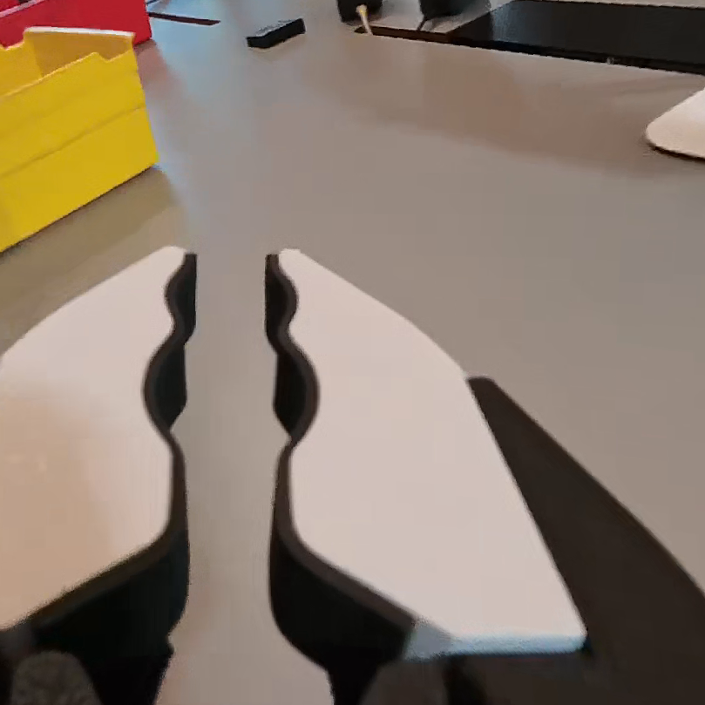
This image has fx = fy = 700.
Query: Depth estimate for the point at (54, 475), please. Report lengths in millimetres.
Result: Roughly 77mm.
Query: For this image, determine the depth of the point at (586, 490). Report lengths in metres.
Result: Roughly 0.087m.
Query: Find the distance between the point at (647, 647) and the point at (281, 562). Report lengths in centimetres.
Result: Roughly 3.5cm.
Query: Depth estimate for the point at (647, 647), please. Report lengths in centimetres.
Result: Roughly 7.2cm.
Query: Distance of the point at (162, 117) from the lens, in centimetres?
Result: Roughly 64.4cm.
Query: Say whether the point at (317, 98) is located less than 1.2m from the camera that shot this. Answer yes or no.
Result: Yes.
